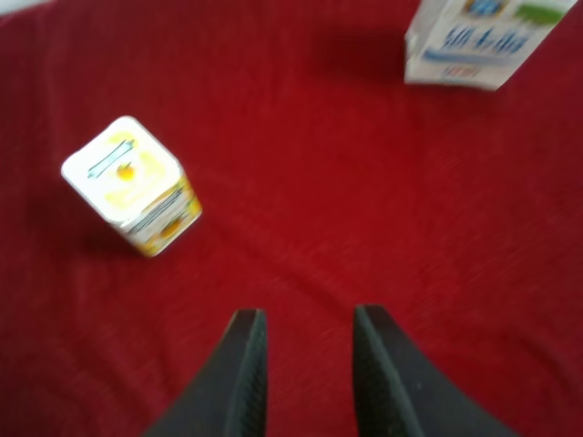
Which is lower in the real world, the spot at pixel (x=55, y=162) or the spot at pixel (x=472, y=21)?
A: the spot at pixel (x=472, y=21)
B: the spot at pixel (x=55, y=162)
B
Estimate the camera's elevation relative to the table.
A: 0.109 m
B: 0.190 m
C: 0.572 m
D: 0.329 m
D
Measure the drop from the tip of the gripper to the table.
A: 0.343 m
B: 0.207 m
B
